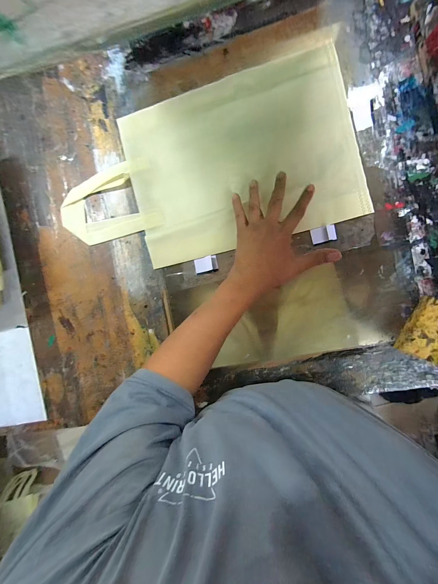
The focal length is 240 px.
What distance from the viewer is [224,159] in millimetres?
441

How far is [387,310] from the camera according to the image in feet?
1.342

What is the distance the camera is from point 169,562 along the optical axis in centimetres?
16.1

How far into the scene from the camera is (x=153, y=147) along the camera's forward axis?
1.511 ft

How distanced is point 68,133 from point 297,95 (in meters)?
0.445

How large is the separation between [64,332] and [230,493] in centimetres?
45.9

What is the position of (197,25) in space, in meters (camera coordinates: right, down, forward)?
(-0.040, -0.480, 0.439)

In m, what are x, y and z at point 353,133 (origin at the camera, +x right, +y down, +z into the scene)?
(0.224, -0.263, 0.405)

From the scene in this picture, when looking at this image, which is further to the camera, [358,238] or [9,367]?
[9,367]

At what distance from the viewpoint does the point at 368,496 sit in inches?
7.69

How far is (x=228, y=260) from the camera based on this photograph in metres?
0.444

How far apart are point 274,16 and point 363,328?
56.7 centimetres

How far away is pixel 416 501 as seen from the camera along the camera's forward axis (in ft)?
0.615

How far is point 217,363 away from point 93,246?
354 millimetres

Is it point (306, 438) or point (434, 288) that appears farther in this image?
point (434, 288)

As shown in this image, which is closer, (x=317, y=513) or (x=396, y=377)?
(x=317, y=513)

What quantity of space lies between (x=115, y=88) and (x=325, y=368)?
0.658 metres

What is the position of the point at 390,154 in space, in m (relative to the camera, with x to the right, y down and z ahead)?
(0.280, -0.224, 0.398)

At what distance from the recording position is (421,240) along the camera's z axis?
1.285 ft

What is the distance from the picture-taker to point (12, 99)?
511mm

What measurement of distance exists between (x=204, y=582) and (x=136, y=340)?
37.6 centimetres

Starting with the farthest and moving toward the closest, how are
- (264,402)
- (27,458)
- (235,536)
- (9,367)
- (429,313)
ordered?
(27,458) > (9,367) > (429,313) > (264,402) > (235,536)

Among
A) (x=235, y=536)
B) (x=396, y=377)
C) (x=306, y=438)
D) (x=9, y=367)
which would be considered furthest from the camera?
(x=9, y=367)
